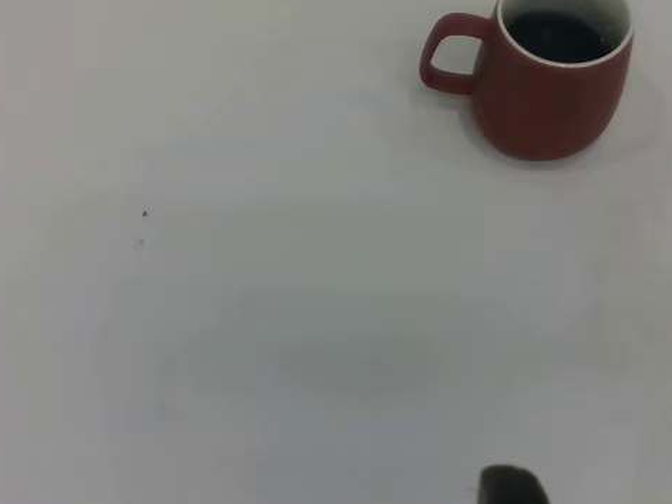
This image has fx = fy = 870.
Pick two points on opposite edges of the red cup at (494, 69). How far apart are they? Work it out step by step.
True span ~ 13.8 cm
Edges: (419, 69), (628, 69)
Span in pixels = 628 - 419 = 209 px
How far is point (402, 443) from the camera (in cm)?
48.8
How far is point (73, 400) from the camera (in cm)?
50.2
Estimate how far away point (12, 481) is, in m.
0.482
